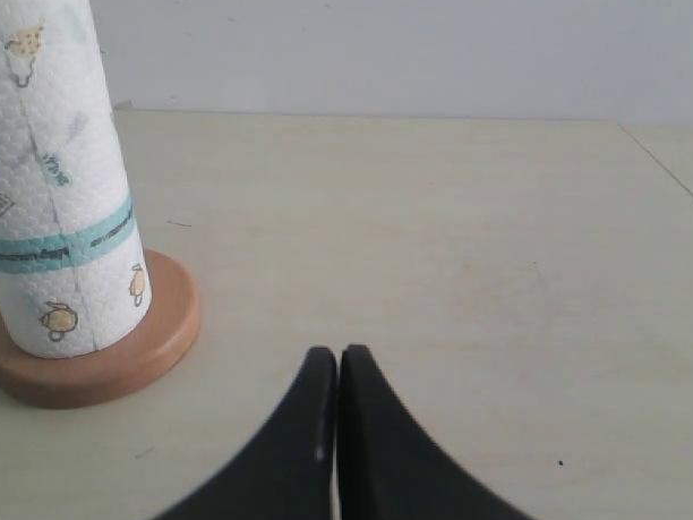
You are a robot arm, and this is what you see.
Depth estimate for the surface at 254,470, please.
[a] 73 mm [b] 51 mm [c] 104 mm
a
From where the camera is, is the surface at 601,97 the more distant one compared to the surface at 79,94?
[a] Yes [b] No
a
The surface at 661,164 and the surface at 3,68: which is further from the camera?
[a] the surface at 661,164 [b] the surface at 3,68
a
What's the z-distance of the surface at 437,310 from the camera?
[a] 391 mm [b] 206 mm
a
